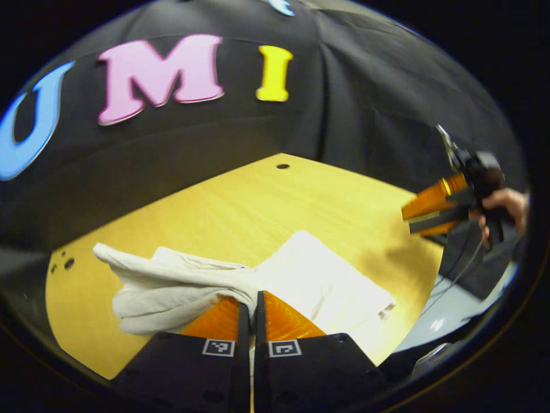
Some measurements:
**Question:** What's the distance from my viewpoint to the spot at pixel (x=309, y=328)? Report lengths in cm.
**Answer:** About 7.7 centimeters.

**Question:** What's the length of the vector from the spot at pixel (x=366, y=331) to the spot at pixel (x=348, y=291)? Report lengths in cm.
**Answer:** approx 6.3 centimeters

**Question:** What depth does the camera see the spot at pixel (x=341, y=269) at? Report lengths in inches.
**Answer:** About 8.2 inches from the camera.

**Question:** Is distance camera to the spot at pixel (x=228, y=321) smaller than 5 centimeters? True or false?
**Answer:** false

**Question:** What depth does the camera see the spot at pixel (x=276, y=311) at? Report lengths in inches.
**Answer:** Looks like 4.0 inches.

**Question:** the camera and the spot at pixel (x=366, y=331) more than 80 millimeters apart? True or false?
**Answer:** true

